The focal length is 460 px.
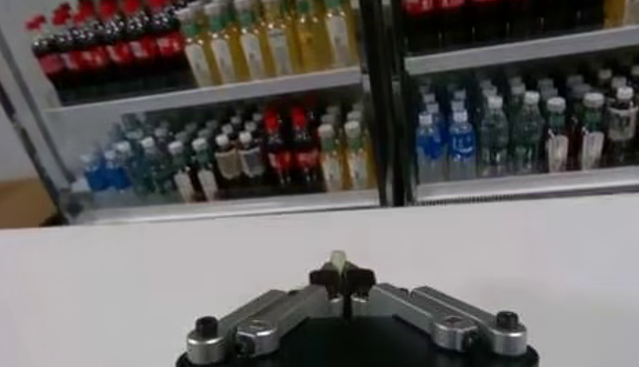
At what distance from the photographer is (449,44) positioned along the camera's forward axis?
3.405 ft

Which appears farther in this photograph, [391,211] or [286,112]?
[286,112]

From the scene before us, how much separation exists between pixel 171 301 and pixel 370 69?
0.753 metres

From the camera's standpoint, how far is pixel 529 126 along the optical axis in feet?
3.492

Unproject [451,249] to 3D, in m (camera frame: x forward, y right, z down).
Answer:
(0.351, 0.103, 0.051)

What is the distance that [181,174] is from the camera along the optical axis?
132.6 cm

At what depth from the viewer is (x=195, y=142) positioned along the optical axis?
4.197ft

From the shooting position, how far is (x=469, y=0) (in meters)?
0.995

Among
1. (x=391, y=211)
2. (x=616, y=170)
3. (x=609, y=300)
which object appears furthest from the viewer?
(x=616, y=170)

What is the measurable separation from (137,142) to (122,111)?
0.387ft

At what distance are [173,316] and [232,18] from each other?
0.940 m

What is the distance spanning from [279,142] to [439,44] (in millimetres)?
470

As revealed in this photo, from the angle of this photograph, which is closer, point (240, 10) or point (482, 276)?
point (482, 276)

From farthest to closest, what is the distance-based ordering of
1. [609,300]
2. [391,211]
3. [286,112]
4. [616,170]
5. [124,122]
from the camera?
[124,122]
[286,112]
[616,170]
[391,211]
[609,300]

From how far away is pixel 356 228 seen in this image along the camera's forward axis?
0.394m

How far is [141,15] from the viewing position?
1.145m

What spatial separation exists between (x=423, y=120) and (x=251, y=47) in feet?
1.495

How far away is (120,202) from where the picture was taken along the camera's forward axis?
139.9 centimetres

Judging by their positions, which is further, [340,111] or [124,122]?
[124,122]

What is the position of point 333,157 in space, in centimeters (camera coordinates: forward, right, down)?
(120.8, 3.7, -6.7)

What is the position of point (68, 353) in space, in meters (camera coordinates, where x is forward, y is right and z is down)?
(0.334, -0.181, 0.123)

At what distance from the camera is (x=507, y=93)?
114.6 centimetres

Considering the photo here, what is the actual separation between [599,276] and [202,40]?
105.0cm
